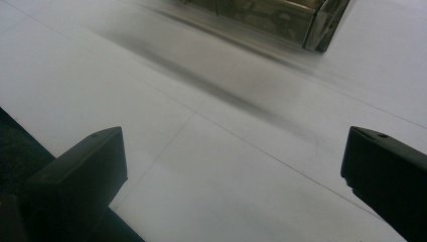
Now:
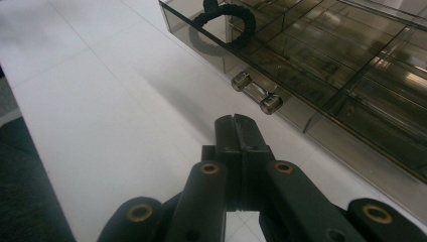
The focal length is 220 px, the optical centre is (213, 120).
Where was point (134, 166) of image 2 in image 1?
[97, 96]
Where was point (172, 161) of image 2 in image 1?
[129, 85]
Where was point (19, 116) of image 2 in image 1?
out of view
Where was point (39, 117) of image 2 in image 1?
out of view
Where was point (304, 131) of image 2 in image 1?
[217, 12]
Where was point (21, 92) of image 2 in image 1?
out of view
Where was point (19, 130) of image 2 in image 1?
out of view
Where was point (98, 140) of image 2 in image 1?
[58, 86]
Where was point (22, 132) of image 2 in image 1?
out of view
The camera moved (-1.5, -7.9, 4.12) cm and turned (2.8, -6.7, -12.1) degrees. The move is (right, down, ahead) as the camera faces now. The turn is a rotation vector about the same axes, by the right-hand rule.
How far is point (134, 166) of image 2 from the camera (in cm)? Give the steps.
Match in image 1: (97, 96)
Lens distortion: small
Corrected for the turn = (97, 96) rotated by (-2.8, 6.7, 12.1) degrees = (134, 88)
Shift in y = 88 - 166 = -78 px
Pixels from centre = 88 - 120 = -32 px
Depth = (focal length * move down - pixels from centre * move ahead) / shift = (220 * (-7.9) - (-32) * 4.12) / (-78) = (-1738 - (-131.84)) / (-78) = -1606.16 / (-78) = 20.6 cm
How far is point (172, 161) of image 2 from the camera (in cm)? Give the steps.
Match in image 1: (129, 85)
Lens distortion: small
Corrected for the turn = (129, 85) rotated by (-2.8, 6.7, 12.1) degrees = (165, 83)
Shift in y = 83 - 161 = -78 px
Pixels from centre = 83 - 120 = -37 px
Depth = (focal length * move down - pixels from centre * move ahead) / shift = (220 * (-7.9) - (-37) * 4.12) / (-78) = (-1738 - (-152.44)) / (-78) = -1585.56 / (-78) = 20.3 cm
